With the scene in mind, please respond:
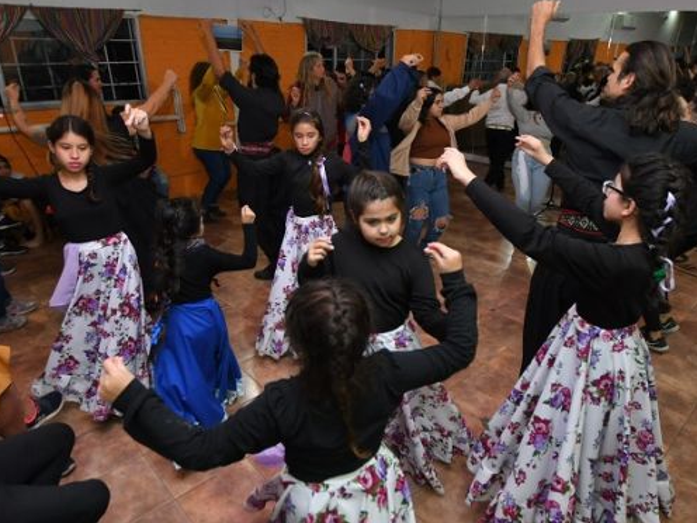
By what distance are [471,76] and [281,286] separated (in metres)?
6.68

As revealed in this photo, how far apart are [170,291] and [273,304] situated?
92cm

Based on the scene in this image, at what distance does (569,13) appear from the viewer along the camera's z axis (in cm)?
659

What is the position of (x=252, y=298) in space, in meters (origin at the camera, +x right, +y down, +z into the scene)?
(-0.76, 0.29, 4.01)

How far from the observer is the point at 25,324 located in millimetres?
3690

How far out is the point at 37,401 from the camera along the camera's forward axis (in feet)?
9.01

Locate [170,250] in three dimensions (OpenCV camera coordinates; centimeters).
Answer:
(-81, -5, 234)

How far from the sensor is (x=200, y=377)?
245cm

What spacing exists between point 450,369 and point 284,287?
75.7 inches

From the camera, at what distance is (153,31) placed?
5580mm

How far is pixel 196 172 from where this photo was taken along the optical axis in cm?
649

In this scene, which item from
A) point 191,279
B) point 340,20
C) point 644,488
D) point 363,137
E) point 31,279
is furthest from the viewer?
point 340,20

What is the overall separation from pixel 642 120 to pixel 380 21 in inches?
265

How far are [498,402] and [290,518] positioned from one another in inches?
66.7

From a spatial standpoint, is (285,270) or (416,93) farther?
(416,93)

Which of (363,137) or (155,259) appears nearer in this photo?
(155,259)

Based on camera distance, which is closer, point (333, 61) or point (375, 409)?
point (375, 409)

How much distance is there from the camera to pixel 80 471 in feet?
7.95

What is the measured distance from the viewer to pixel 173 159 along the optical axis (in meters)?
6.21

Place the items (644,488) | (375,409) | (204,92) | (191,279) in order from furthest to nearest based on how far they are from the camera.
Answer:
(204,92) → (191,279) → (644,488) → (375,409)

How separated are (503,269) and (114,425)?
336 cm

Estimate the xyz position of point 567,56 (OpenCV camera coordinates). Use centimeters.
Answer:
(312, -292, 696)

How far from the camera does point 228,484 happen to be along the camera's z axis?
7.60 feet
